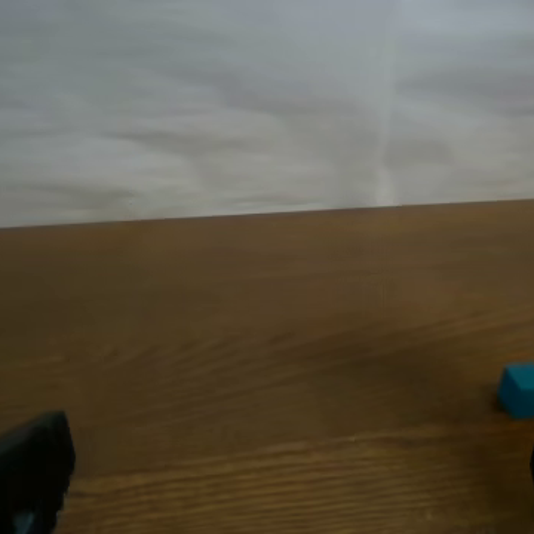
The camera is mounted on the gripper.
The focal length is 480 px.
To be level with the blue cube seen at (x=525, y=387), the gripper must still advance 20.3 centimetres.
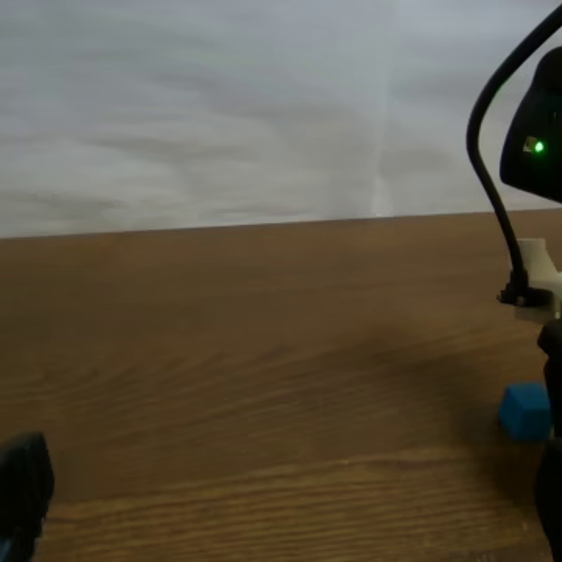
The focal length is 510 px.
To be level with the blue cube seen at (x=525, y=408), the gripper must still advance 20.4 centimetres.
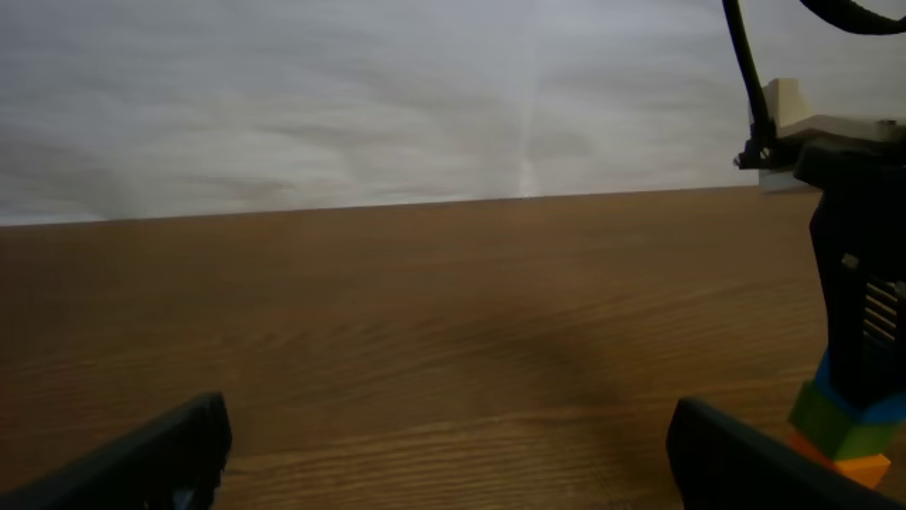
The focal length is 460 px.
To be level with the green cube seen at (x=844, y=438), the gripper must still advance 9.4 centimetres.
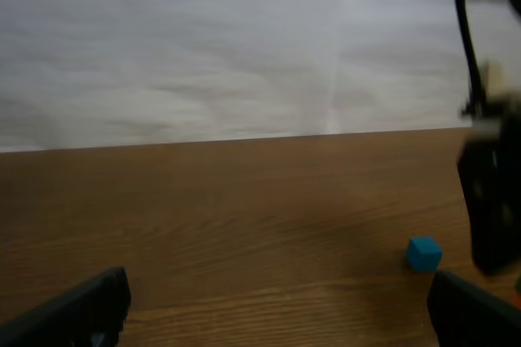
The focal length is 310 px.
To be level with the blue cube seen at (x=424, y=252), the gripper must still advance 20.3 centimetres.
